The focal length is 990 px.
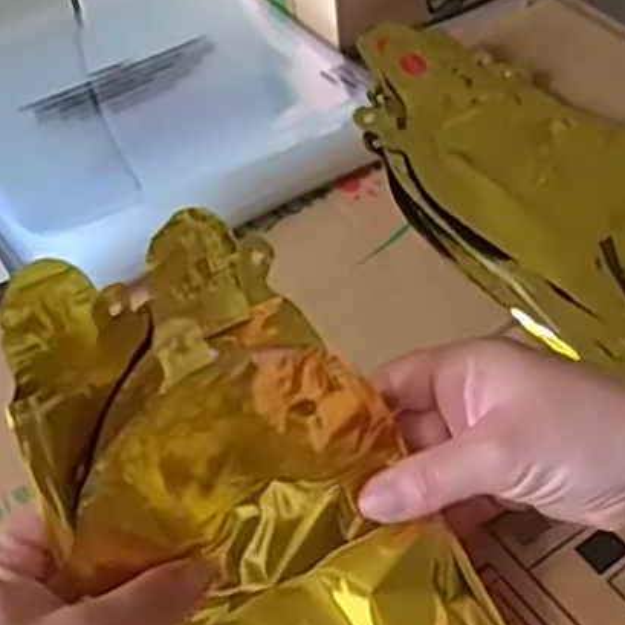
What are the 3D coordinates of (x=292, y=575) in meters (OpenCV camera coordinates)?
(-0.008, 0.101, 0.374)

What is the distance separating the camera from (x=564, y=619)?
382mm

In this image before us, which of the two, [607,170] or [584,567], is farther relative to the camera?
[607,170]

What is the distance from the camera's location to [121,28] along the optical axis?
27.26 inches

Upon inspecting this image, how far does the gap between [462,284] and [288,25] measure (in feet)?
0.885

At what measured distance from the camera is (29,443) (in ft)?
1.036

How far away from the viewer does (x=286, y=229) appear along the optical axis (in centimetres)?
54.2

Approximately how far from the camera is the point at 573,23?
0.647 m

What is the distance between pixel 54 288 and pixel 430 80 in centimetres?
31.9

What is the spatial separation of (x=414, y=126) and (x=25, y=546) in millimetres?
322

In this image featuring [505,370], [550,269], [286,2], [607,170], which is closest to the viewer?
[505,370]

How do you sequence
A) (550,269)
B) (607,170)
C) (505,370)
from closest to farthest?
1. (505,370)
2. (550,269)
3. (607,170)

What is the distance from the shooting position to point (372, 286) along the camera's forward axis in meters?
0.513

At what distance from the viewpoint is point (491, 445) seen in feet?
1.129

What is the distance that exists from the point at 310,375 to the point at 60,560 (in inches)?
4.31

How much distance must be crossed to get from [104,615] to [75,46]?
1.537 ft

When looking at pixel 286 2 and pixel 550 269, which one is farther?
pixel 286 2

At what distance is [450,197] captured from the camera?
1.718ft

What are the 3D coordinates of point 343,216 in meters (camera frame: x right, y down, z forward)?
(0.017, -0.051, 0.543)

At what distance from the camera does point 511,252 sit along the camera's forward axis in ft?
1.642

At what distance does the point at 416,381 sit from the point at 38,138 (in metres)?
0.308

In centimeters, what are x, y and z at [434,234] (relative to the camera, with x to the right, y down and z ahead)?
(6.4, -4.0, 52.1)
